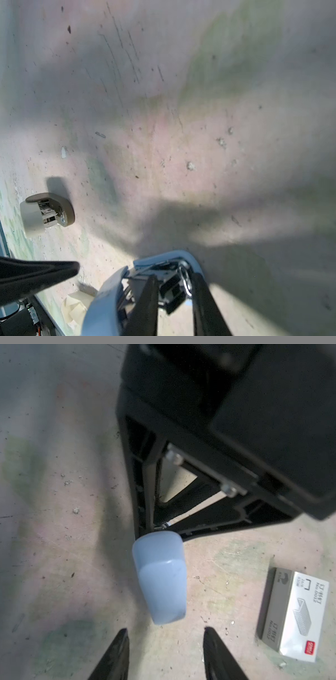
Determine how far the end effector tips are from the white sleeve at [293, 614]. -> Roughly 0.098 metres.
